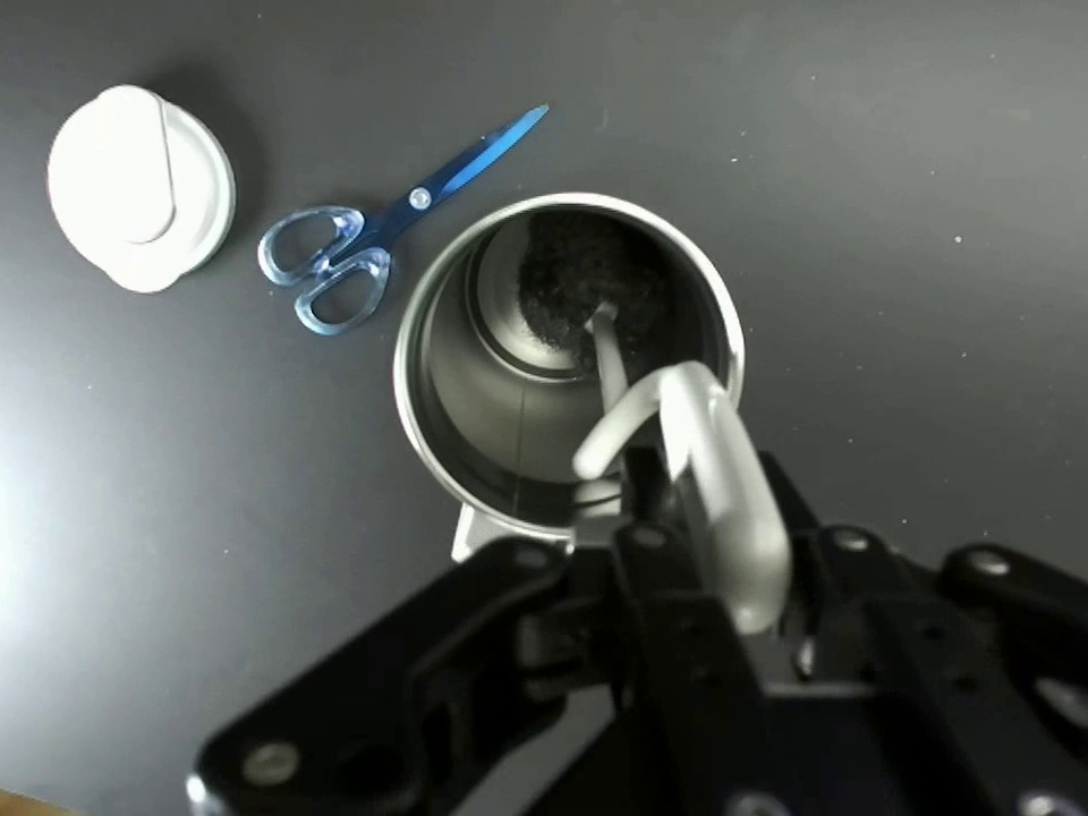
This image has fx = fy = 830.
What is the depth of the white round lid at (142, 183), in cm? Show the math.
Actual size ~ 8.8 cm
Endpoints: (77, 249), (201, 125)
Size in pixels = sqrt((201 - 77)**2 + (249 - 125)**2) = 175 px
Distance from the camera = focal length * actual size / size in pixels = 830 * 8.8 / 175 = 41.7 cm
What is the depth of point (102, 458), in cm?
45.2
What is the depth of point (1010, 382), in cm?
44.1
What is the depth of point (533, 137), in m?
0.411
